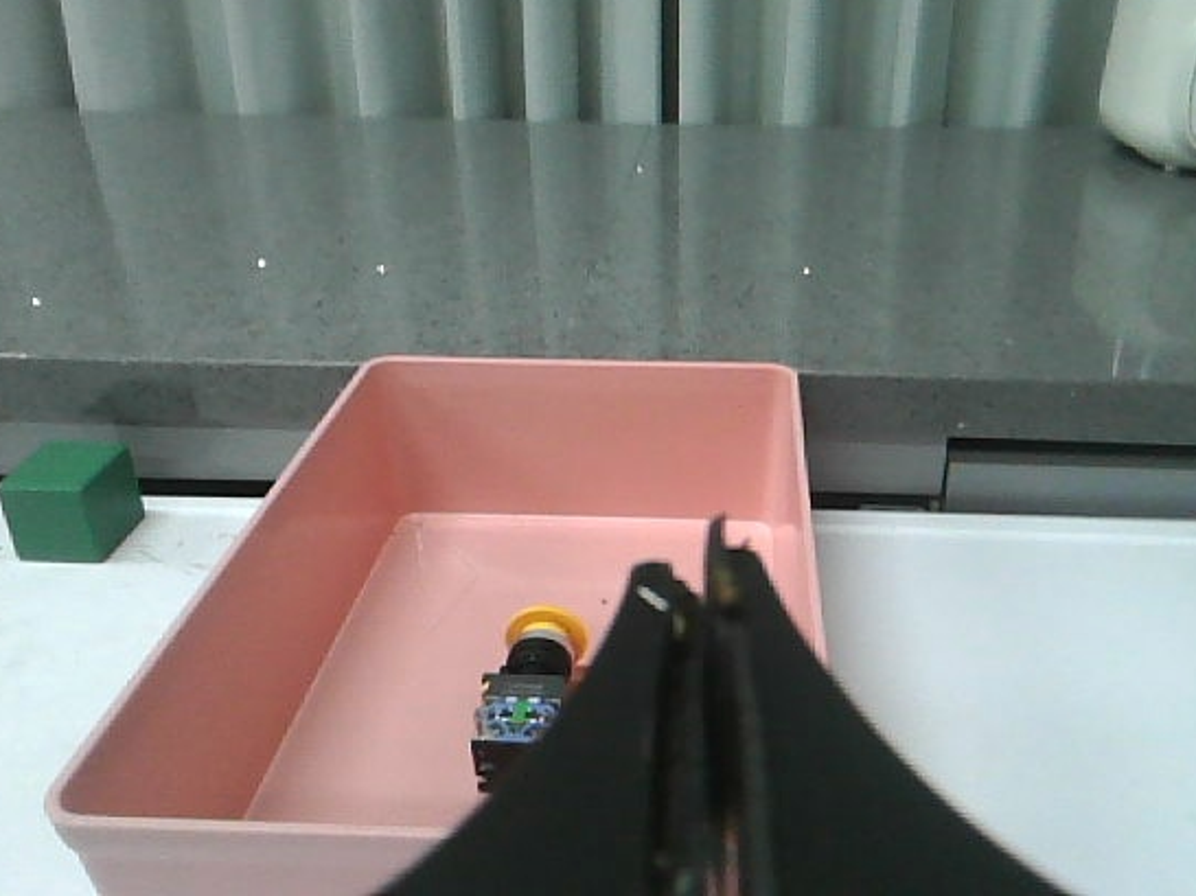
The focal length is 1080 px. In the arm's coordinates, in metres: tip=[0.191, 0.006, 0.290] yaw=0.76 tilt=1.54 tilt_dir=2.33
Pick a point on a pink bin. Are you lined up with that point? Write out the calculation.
Pink bin: at (316, 480)
Going straight down, the gripper lands: below the image
Offset right in the image ~ -0.183 m
Offset up in the image ~ 0.358 m
Image right, in the arm's axes = (cos(yaw), sin(yaw)) = (cos(0.76), sin(0.76)) = (0.725, 0.689)
Image up, in the arm's axes = (-sin(yaw), cos(yaw)) = (-0.689, 0.725)
Move = offset right * image right + offset up * image up = -0.183 * (0.725, 0.689) + 0.358 * (-0.689, 0.725) = (-0.379, 0.133) m
Goal = tip + move = (0.191, 0.006) + (-0.379, 0.133) = (-0.188, 0.139) m
Length of the move = sqrt((-0.379)**2 + 0.133**2) = 0.402 m
Lined up (within 0.02 m)? 0.402 >= 0.02, so no
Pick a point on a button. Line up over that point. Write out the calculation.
Button: at (529, 682)
Going straight down, the gripper lands: below the image
Offset right in the image ~ -0.075 m
Offset up in the image ~ 0.277 m
Image right, in the arm's axes = (cos(yaw), sin(yaw)) = (cos(0.76), sin(0.76)) = (0.725, 0.689)
Image up, in the arm's axes = (-sin(yaw), cos(yaw)) = (-0.689, 0.725)
Move = offset right * image right + offset up * image up = -0.075 * (0.725, 0.689) + 0.277 * (-0.689, 0.725) = (-0.245, 0.149) m
Goal = tip + move = (0.191, 0.006) + (-0.245, 0.149) = (-0.054, 0.155) m
Length of the move = sqrt((-0.245)**2 + 0.149**2) = 0.287 m
Already lined up (within 0.02 m)? 0.287 >= 0.02, so no
